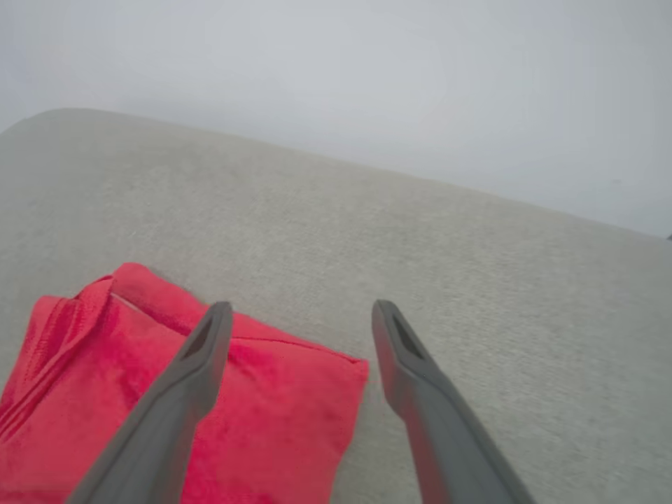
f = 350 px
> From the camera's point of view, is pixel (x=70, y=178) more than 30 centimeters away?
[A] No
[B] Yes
[B] Yes
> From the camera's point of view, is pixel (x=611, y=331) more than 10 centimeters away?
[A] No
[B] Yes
[B] Yes
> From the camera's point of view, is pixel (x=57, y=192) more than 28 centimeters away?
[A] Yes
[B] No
[A] Yes
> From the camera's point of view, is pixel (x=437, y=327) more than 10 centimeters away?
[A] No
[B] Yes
[B] Yes
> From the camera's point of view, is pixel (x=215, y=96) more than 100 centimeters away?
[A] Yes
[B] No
[B] No
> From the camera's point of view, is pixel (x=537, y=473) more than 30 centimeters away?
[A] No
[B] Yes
[A] No
